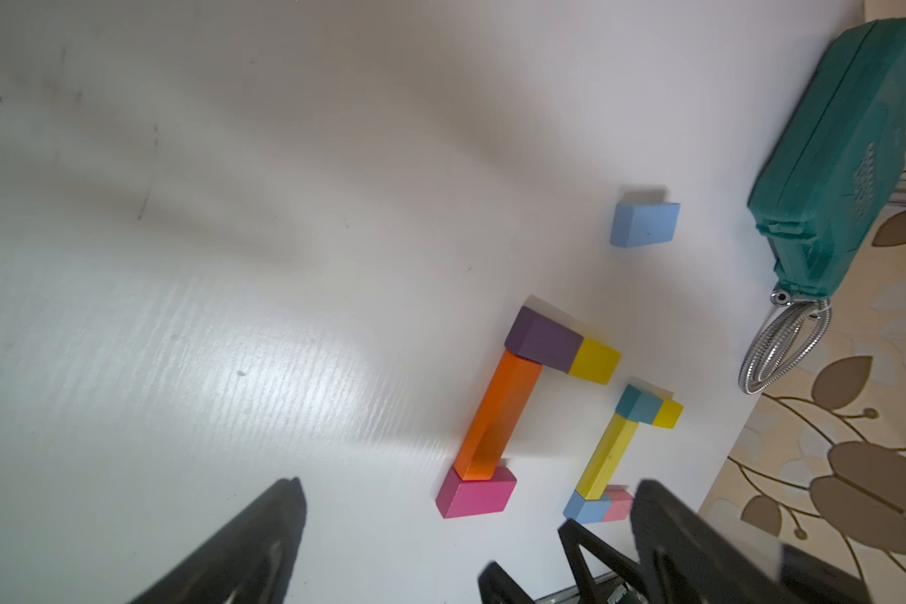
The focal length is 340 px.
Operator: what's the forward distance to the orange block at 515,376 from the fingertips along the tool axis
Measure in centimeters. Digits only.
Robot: 12.2
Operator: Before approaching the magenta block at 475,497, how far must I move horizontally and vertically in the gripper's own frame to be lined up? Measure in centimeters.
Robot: right 0.4 and down 13.9
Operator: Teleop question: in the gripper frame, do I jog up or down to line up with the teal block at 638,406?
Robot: down
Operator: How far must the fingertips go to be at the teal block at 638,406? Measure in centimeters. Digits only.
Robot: 29.9
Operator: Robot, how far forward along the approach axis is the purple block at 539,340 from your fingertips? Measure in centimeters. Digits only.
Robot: 13.2
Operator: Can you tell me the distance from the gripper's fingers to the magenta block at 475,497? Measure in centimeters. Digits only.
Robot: 17.0
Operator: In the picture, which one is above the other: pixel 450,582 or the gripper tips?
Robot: the gripper tips
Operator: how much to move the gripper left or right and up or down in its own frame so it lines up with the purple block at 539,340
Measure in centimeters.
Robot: right 4.7 and down 3.5
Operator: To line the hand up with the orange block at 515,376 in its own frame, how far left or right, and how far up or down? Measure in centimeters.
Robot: right 3.2 and down 5.6
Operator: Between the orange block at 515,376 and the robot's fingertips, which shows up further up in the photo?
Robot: the orange block at 515,376
